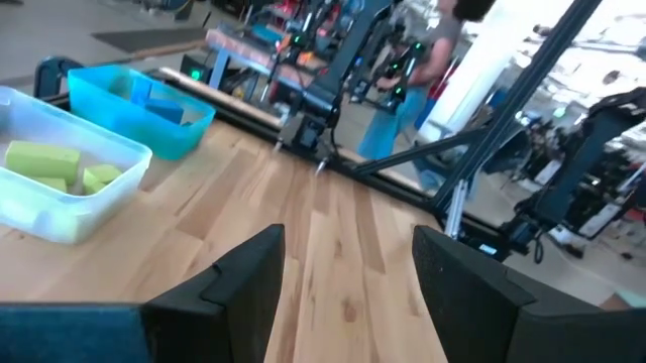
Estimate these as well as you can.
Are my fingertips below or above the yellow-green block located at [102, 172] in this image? below
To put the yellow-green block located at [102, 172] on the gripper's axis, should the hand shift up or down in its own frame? down
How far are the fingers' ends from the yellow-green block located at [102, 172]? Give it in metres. 0.373
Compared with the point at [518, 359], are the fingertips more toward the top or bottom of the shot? top
